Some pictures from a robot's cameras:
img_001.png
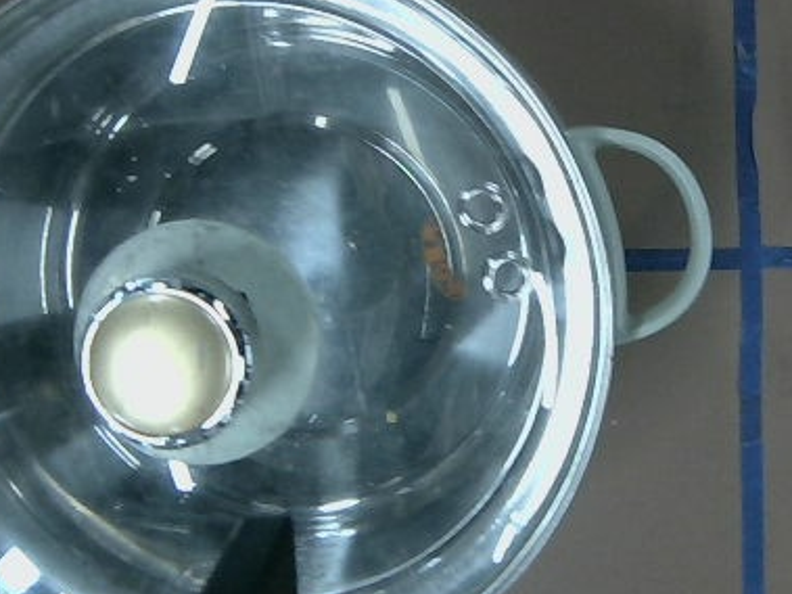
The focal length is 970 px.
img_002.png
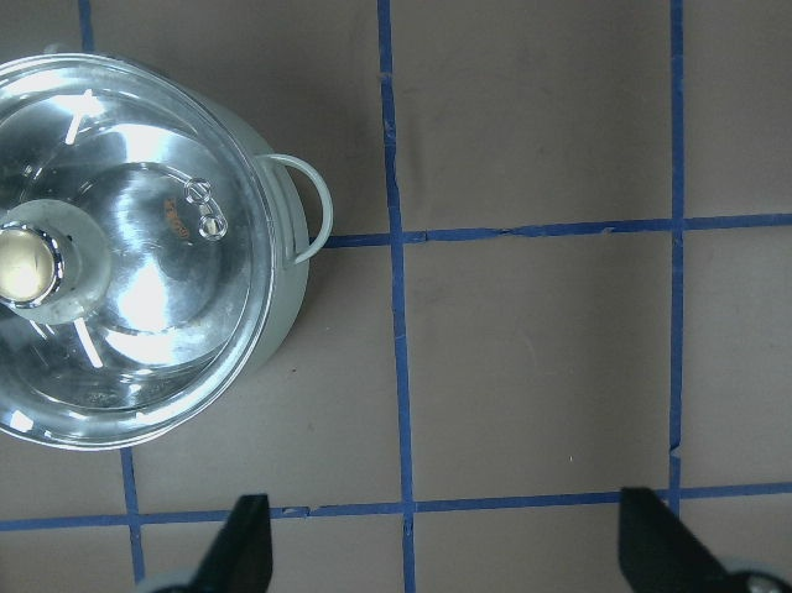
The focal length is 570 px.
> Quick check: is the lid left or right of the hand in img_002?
left
